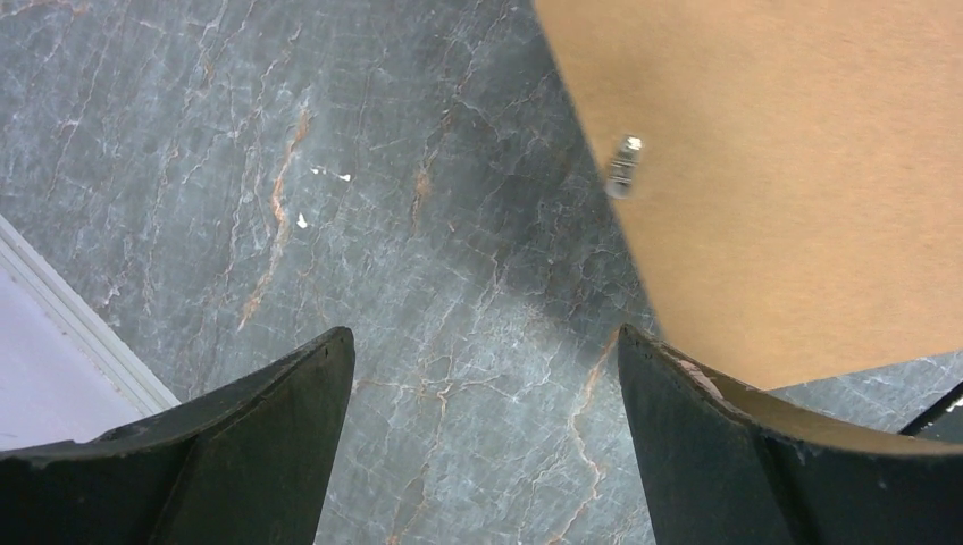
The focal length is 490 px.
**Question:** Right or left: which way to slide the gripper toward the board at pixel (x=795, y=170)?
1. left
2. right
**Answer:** 2

